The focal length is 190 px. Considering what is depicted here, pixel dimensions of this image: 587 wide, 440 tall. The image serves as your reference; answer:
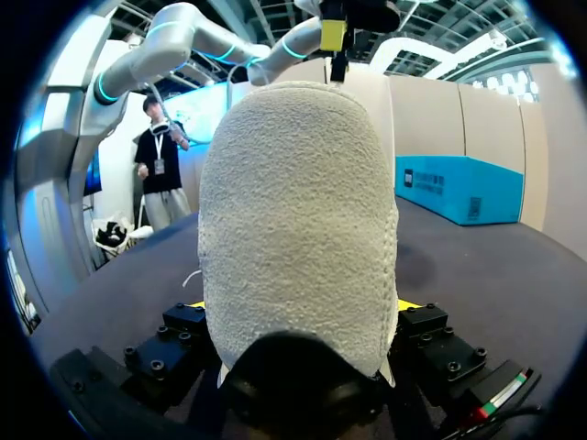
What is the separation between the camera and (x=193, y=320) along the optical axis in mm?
67

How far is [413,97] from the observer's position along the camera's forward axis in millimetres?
1402

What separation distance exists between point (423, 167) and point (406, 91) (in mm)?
1701

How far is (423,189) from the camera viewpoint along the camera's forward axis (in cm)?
44.4

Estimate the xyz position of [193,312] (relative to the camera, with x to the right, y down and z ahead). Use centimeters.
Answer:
(-5.5, 4.2, 7.6)

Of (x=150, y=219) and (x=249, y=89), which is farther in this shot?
(x=249, y=89)

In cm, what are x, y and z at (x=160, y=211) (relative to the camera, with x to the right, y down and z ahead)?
(-111.9, -11.2, 118.0)

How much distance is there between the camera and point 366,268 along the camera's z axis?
4.9 centimetres

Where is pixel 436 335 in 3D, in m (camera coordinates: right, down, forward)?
(0.055, 0.047, 0.058)

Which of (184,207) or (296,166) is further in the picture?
(184,207)

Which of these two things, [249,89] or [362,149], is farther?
[249,89]

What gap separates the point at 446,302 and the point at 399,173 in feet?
1.827

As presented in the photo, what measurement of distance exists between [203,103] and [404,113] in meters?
2.055

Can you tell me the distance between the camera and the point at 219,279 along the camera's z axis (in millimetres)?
50

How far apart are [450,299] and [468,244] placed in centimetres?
16.2

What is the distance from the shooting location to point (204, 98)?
147.8cm

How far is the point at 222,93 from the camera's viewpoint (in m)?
1.481

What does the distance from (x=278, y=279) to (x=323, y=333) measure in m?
0.019

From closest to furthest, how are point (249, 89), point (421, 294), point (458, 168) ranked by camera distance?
point (421, 294) < point (458, 168) < point (249, 89)

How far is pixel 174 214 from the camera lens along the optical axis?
127.4cm

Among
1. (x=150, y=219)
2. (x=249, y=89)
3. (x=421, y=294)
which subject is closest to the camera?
(x=421, y=294)

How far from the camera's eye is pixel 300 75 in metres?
1.359

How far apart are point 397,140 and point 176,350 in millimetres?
2082
